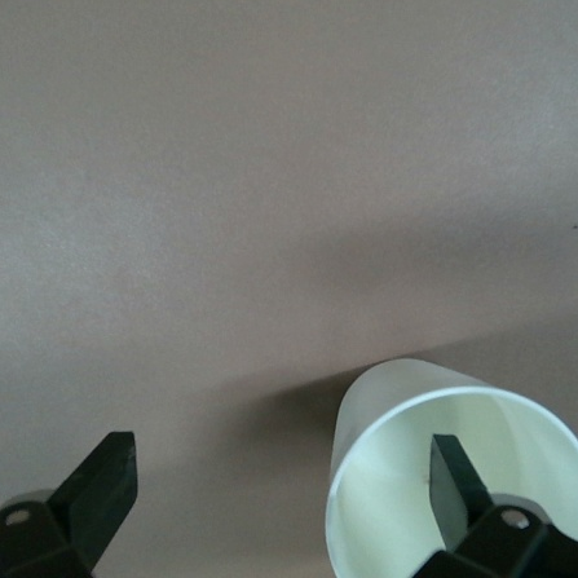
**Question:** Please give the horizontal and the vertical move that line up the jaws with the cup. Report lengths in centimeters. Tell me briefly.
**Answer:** Needs 3.6 cm right and 3.8 cm down to point at the cup.

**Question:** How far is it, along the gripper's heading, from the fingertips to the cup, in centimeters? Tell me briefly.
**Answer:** Estimated 2.6 cm.

